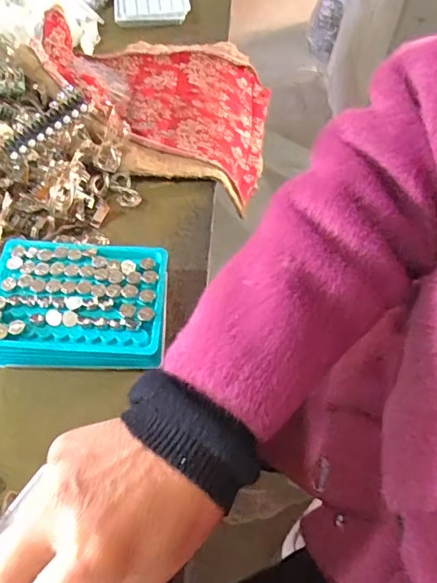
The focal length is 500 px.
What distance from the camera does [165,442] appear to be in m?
0.248

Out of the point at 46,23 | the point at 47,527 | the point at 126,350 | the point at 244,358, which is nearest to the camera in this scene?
the point at 47,527

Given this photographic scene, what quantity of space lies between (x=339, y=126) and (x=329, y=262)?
0.095 meters

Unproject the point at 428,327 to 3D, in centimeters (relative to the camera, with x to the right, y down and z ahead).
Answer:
(11.8, 2.0, 29.5)

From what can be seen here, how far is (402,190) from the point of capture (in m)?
0.287

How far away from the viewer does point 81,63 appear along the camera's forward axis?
1.843 feet

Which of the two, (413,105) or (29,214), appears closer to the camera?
(413,105)

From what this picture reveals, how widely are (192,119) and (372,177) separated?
318mm

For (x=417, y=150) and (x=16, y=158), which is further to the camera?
(x=16, y=158)

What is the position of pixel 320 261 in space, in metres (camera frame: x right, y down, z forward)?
(0.055, -0.016, 0.278)

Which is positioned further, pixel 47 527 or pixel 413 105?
pixel 413 105

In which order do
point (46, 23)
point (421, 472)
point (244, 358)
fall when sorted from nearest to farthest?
point (244, 358) < point (421, 472) < point (46, 23)

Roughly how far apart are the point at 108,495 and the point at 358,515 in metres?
0.259

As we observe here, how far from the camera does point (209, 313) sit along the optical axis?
28.5 cm

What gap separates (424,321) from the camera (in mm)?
301

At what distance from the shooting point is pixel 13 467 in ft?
1.141

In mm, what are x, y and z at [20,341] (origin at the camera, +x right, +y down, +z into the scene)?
(-142, 36, 353)

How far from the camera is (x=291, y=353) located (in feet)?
0.876

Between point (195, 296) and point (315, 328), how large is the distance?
0.582 ft

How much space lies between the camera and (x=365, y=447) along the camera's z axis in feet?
1.380

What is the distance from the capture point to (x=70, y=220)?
18.06 inches

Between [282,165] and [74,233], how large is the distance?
3.727ft

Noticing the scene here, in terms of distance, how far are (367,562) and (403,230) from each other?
0.265 metres
